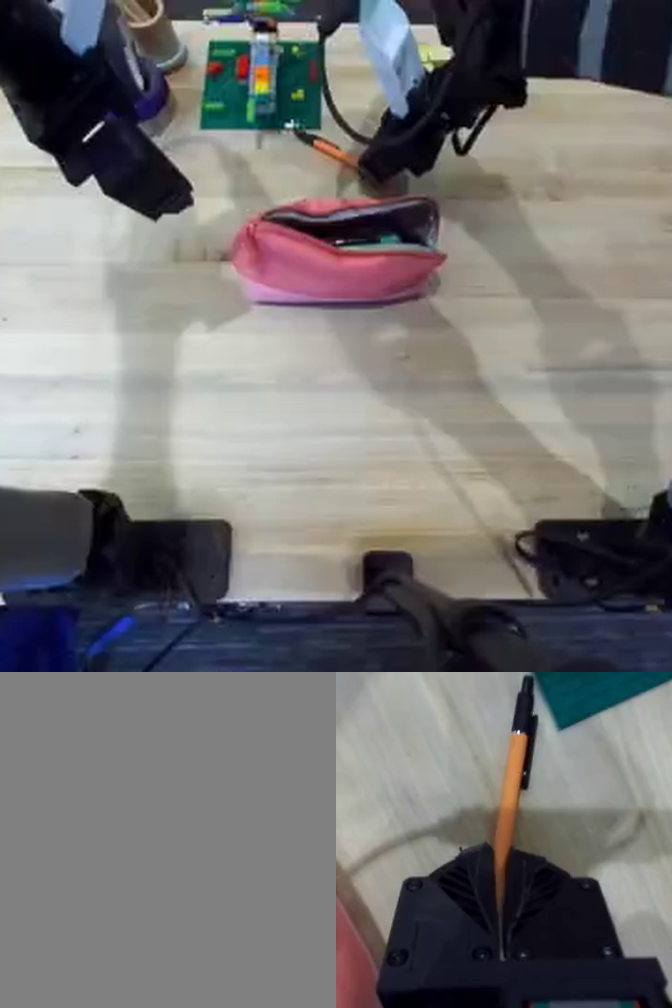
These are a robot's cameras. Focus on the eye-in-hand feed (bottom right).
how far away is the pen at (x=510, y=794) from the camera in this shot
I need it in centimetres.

20.3 centimetres

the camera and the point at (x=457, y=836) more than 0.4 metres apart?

no

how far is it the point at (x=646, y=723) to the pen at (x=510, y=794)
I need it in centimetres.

9.2 centimetres

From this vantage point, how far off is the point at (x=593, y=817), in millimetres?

208 millimetres

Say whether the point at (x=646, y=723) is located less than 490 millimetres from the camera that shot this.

yes

